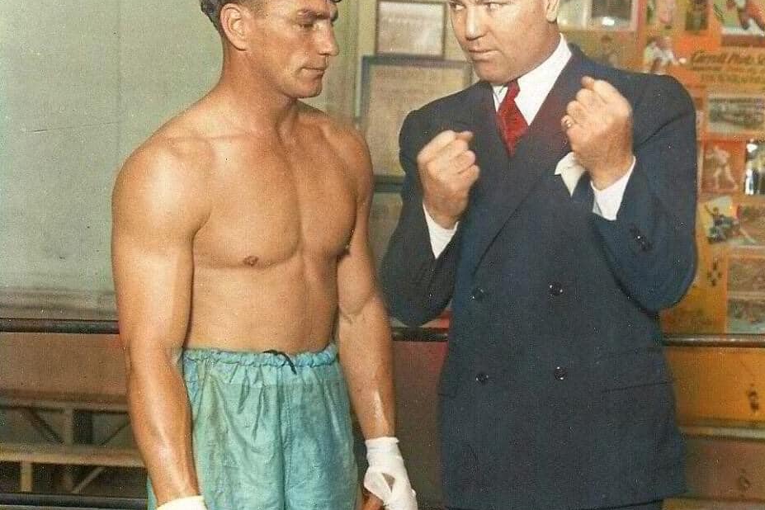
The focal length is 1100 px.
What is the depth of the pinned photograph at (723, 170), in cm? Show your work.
Opposite edges: (722, 139), (722, 194)
True size: about 10.0 cm
Apparent size = 194 - 139 = 55 px
Depth = focal length * true size / apparent size = 1100 * 10.0 / 55 = 200.0 cm
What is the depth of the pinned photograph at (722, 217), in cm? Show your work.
Opposite edges: (719, 196), (719, 244)
True size: about 9.0 cm
Apparent size = 244 - 196 = 48 px
Depth = focal length * true size / apparent size = 1100 * 9.0 / 48 = 206.2 cm
